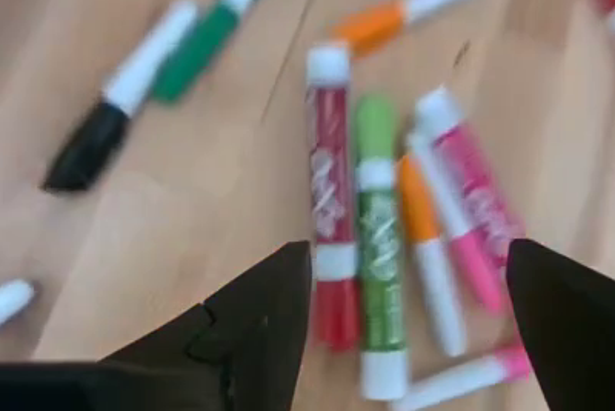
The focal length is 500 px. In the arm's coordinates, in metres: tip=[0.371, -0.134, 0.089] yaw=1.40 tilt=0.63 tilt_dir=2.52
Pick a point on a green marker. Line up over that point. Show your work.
Green marker: at (377, 228)
Where the gripper would land: (327, 275)
Error right in the picture ~ 0.020 m
Error up in the picture ~ 0.018 m
Picture right, in the arm's axes = (cos(yaw), sin(yaw)) = (cos(1.40), sin(1.40)) = (0.170, 0.985)
Picture up, in the arm's axes = (-sin(yaw), cos(yaw)) = (-0.985, 0.170)
Move = error right * picture right + error up * picture up = 0.020 * (0.170, 0.985) + 0.018 * (-0.985, 0.170) = (-0.014, 0.023) m
New position = tip + move = (0.371, -0.134) + (-0.014, 0.023) = (0.357, -0.111) m
Length of the move = sqrt((-0.014)**2 + 0.023**2) = 0.027 m
Lined up already (within 0.02 m)? 0.027 >= 0.02, so no
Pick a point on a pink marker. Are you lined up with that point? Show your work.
Pink marker: at (474, 190)
Where the gripper would land: (327, 275)
Error right in the picture ~ 0.065 m
Error up in the picture ~ 0.036 m
Picture right, in the arm's axes = (cos(yaw), sin(yaw)) = (cos(1.40), sin(1.40)) = (0.170, 0.985)
Picture up, in the arm's axes = (-sin(yaw), cos(yaw)) = (-0.985, 0.170)
Move = error right * picture right + error up * picture up = 0.065 * (0.170, 0.985) + 0.036 * (-0.985, 0.170) = (-0.024, 0.070) m
New position = tip + move = (0.371, -0.134) + (-0.024, 0.070) = (0.347, -0.064) m
Length of the move = sqrt((-0.024)**2 + 0.070**2) = 0.074 m
Lined up (within 0.02 m)? 0.074 >= 0.02, so no
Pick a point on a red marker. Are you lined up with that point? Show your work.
Red marker: at (331, 190)
Where the gripper would land: (327, 275)
Error right in the picture ~ 0.000 m
Error up in the picture ~ 0.033 m
Picture right, in the arm's axes = (cos(yaw), sin(yaw)) = (cos(1.40), sin(1.40)) = (0.170, 0.985)
Picture up, in the arm's axes = (-sin(yaw), cos(yaw)) = (-0.985, 0.170)
Move = error right * picture right + error up * picture up = 0.000 * (0.170, 0.985) + 0.033 * (-0.985, 0.170) = (-0.033, 0.006) m
New position = tip + move = (0.371, -0.134) + (-0.033, 0.006) = (0.338, -0.128) m
Length of the move = sqrt((-0.033)**2 + 0.006**2) = 0.034 m
Lined up (within 0.02 m)? 0.034 >= 0.02, so no
